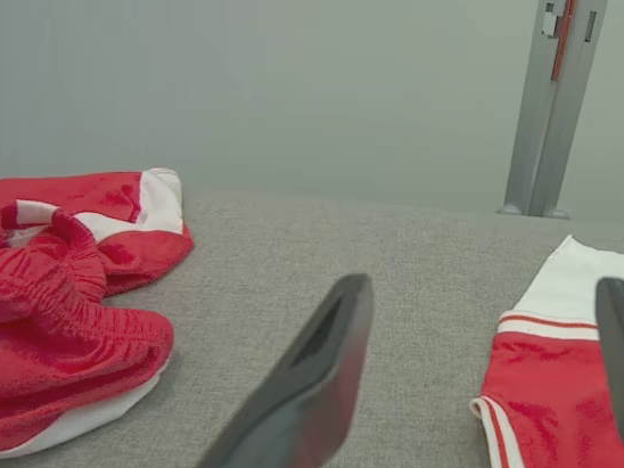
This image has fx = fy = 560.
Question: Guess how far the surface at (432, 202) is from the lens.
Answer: 29.7 inches

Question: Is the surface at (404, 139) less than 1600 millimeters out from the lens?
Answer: yes

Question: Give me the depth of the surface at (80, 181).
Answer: 17.8 inches

